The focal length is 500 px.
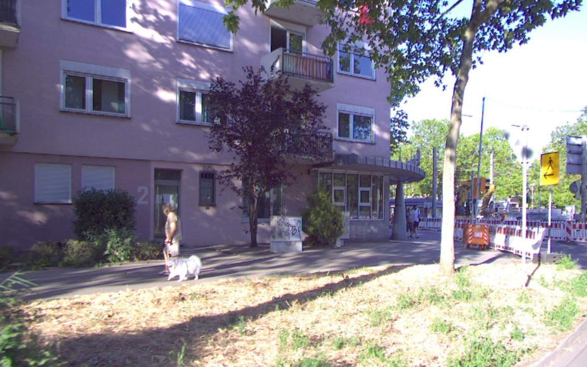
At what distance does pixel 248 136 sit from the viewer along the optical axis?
52.0ft

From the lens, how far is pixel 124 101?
16437 mm

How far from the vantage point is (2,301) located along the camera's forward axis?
23.4ft

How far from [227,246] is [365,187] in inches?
303

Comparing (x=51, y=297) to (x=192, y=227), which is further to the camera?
(x=192, y=227)

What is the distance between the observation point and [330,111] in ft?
69.0

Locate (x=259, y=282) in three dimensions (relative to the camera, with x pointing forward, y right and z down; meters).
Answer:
(8.55, -0.60, 1.67)

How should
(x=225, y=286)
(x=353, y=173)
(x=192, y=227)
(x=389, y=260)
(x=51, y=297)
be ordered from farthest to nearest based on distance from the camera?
(x=353, y=173), (x=192, y=227), (x=389, y=260), (x=225, y=286), (x=51, y=297)

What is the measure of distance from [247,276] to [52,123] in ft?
29.1

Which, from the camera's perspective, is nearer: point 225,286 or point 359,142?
point 225,286

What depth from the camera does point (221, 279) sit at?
934 cm

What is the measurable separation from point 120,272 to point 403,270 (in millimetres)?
6136

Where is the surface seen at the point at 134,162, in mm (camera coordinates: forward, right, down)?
(16517, -5344, -675)

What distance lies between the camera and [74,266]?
1154cm

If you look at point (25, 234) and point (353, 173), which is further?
point (353, 173)

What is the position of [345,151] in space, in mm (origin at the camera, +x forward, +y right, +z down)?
(21365, 2198, -1294)

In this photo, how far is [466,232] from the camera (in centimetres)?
2166

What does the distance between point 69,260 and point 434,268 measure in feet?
28.3

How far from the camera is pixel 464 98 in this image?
10.5 m

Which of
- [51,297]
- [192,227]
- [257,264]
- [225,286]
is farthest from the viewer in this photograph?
[192,227]

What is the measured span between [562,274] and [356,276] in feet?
13.8

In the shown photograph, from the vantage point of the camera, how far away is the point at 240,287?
328 inches

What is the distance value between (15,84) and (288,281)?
10914mm
